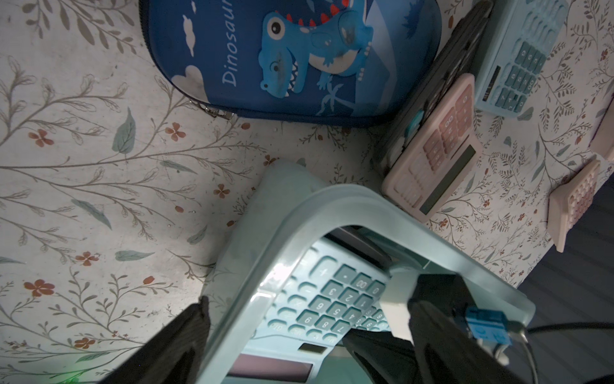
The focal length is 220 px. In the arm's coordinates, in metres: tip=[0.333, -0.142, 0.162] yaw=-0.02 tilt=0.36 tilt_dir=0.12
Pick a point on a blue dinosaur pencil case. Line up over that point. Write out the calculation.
Blue dinosaur pencil case: at (322, 61)
Where the gripper would land: (257, 189)
Gap right in the picture ≈ 0.052 m
Gap up in the picture ≈ 0.102 m
Picture right, in the arm's axes = (cos(yaw), sin(yaw)) = (cos(-0.02), sin(-0.02)) = (1.000, -0.020)
Picture up, in the arm's axes = (-sin(yaw), cos(yaw)) = (0.020, 1.000)
Move = gap right × picture right + gap up × picture up = 0.052 × (1.000, -0.020) + 0.102 × (0.020, 1.000) = (0.054, 0.101) m
Target = tip + move = (0.333, -0.142) + (0.054, 0.101) = (0.387, -0.041) m
Distance to move = √(0.054² + 0.101²) = 0.115 m
Already lined up (within 0.02 m)? 0.115 ≥ 0.02, so no
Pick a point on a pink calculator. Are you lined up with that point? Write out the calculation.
Pink calculator: at (436, 162)
Where the gripper would land: (257, 189)
Gap right in the picture ≈ 0.184 m
Gap up in the picture ≈ 0.018 m
Picture right, in the arm's axes = (cos(yaw), sin(yaw)) = (cos(-0.02), sin(-0.02)) = (1.000, -0.020)
Picture up, in the arm's axes = (-sin(yaw), cos(yaw)) = (0.020, 1.000)
Move = gap right × picture right + gap up × picture up = 0.184 × (1.000, -0.020) + 0.018 × (0.020, 1.000) = (0.184, 0.014) m
Target = tip + move = (0.333, -0.142) + (0.184, 0.014) = (0.517, -0.128) m
Distance to move = √(0.184² + 0.014²) = 0.185 m
Lined up (within 0.02 m)? 0.185 ≥ 0.02, so no
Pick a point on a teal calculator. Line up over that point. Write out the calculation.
Teal calculator: at (525, 23)
Where the gripper would land: (257, 189)
Gap right in the picture ≈ 0.285 m
Gap up in the picture ≈ 0.143 m
Picture right, in the arm's axes = (cos(yaw), sin(yaw)) = (cos(-0.02), sin(-0.02)) = (1.000, -0.020)
Picture up, in the arm's axes = (-sin(yaw), cos(yaw)) = (0.020, 1.000)
Move = gap right × picture right + gap up × picture up = 0.285 × (1.000, -0.020) + 0.143 × (0.020, 1.000) = (0.288, 0.137) m
Target = tip + move = (0.333, -0.142) + (0.288, 0.137) = (0.621, -0.005) m
Distance to move = √(0.288² + 0.137²) = 0.319 m
Already lined up (within 0.02 m)? 0.319 ≥ 0.02, so no
